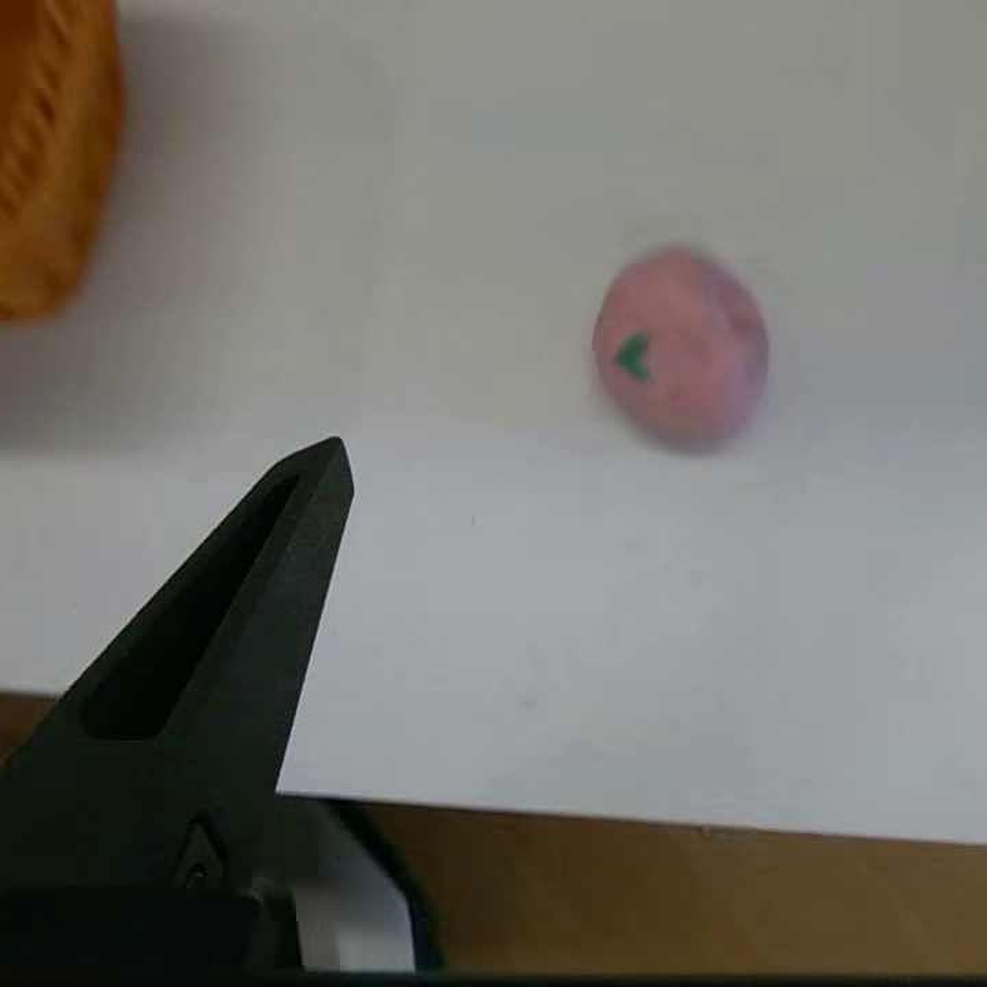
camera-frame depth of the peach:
33.3 centimeters
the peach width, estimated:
7.9 centimeters
